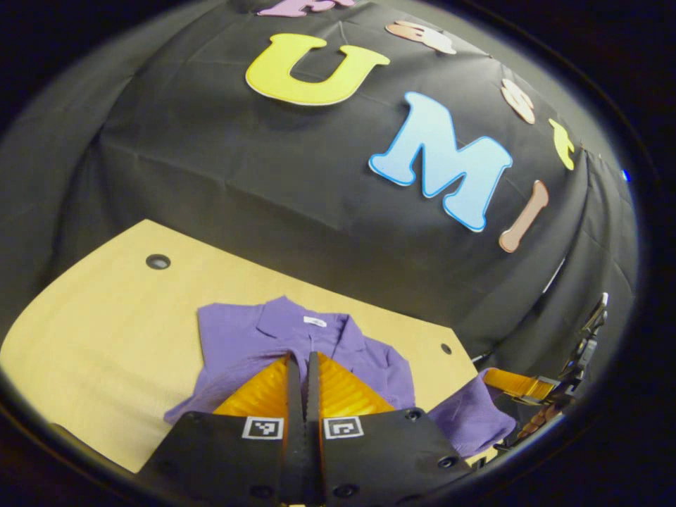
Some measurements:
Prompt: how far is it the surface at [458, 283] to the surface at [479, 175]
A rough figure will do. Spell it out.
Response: sixteen inches

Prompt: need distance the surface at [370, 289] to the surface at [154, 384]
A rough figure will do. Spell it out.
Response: twenty-four inches

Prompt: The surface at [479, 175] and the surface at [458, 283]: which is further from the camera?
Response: the surface at [458, 283]

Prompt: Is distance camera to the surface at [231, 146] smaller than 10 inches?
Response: no

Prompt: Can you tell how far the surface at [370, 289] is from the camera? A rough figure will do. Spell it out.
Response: twenty-seven inches

